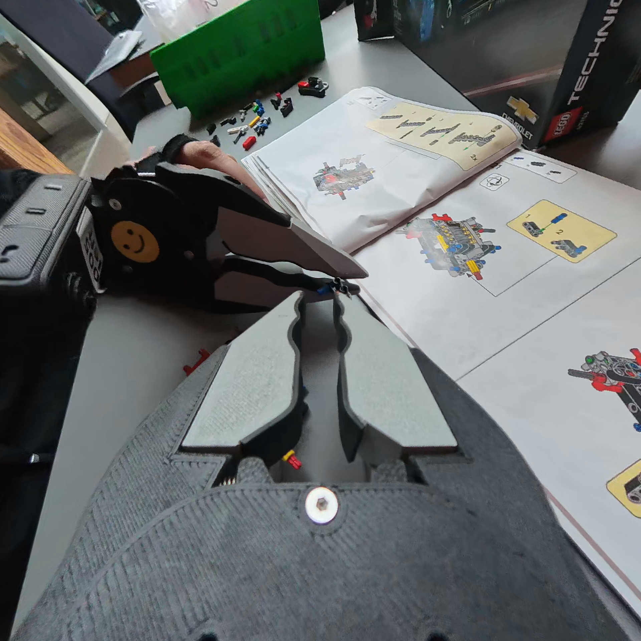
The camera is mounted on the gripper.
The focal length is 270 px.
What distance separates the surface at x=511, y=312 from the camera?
16.9 centimetres
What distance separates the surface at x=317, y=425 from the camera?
17.5 centimetres
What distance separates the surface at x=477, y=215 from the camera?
21.1 centimetres
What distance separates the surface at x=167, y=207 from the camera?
14.5 centimetres
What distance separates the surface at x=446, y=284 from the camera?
19.1 centimetres
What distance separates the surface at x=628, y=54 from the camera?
17.8 centimetres
